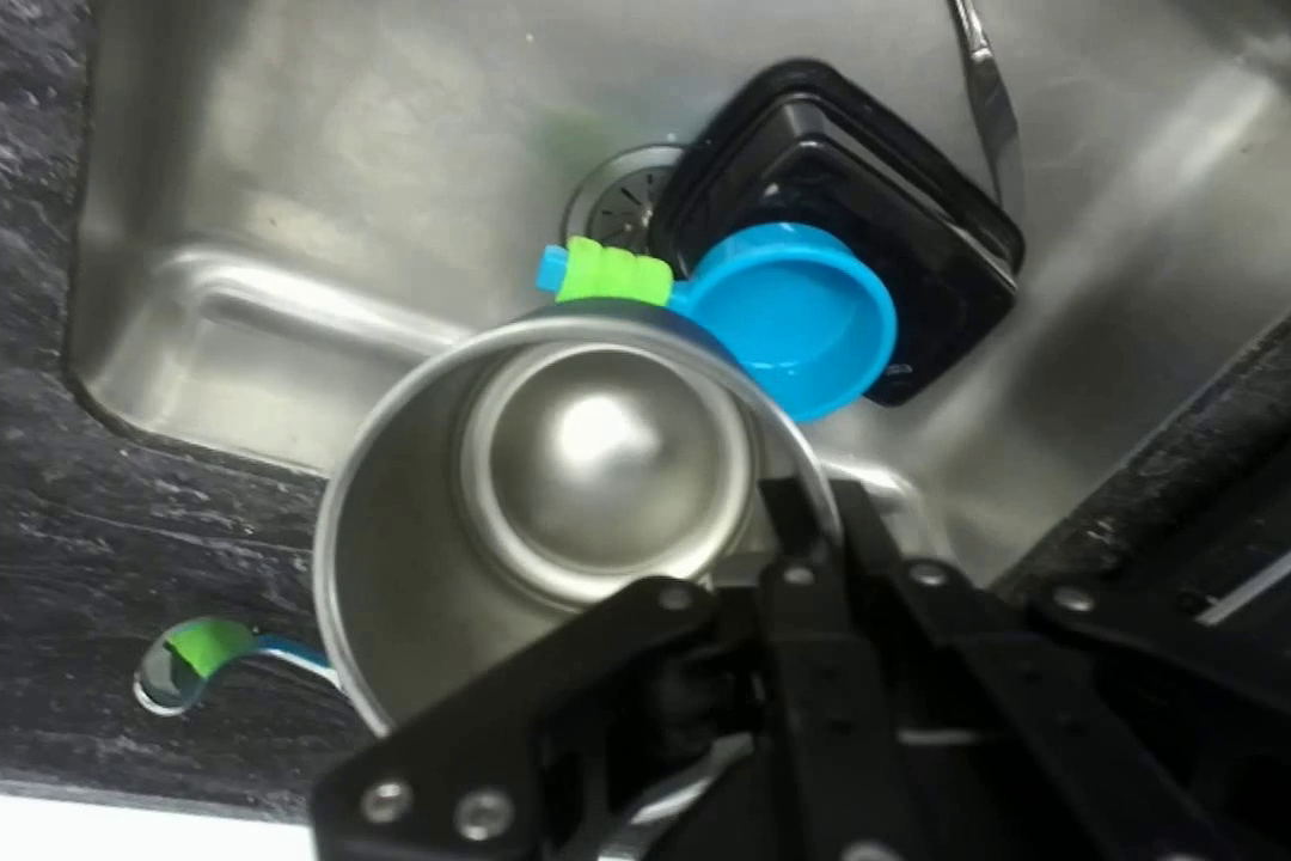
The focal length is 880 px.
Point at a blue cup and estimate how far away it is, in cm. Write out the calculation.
Pixel: (791, 323)
Edge pixels: (719, 242), (874, 381)
Size in the image = √((874 - 719)² + (381 - 242)²) = 208 px
Actual size ≈ 11.6 cm
Depth = focal length · actual size / size in the image = 880 · 11.6 / 208 = 49.1 cm
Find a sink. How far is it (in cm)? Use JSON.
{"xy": [349, 169], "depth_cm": 46.7}
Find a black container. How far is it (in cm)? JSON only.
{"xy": [911, 227], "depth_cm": 48.1}
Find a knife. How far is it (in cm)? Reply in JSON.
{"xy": [989, 114], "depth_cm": 47.8}
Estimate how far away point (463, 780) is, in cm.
8.7
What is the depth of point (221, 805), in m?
0.506
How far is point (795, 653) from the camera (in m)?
0.101
